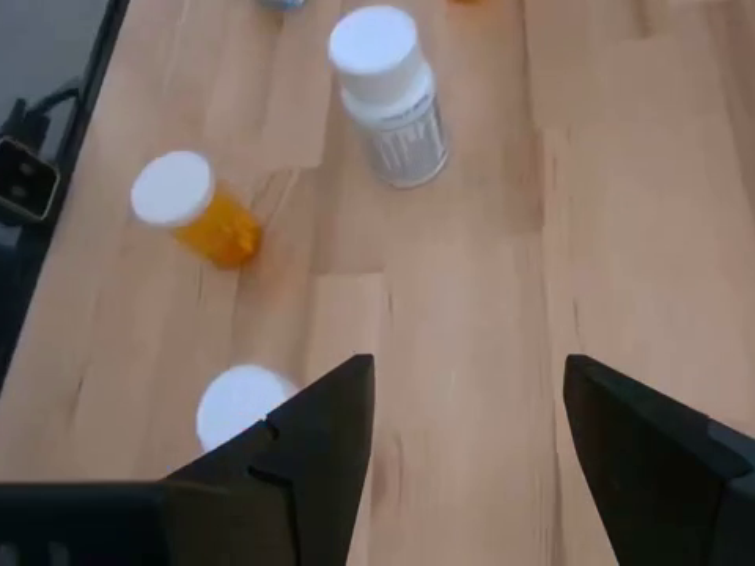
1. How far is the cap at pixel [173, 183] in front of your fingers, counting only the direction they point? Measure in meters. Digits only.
0.172
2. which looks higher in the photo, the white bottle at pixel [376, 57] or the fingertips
the white bottle at pixel [376, 57]
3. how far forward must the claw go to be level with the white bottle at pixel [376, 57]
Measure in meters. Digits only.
0.164
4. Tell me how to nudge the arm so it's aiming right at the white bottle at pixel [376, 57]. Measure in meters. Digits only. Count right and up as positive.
-0.034, 0.071
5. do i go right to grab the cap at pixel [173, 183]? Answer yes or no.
no
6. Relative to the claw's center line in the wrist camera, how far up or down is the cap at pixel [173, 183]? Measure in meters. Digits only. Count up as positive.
0.012
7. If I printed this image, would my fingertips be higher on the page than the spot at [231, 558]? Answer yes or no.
yes
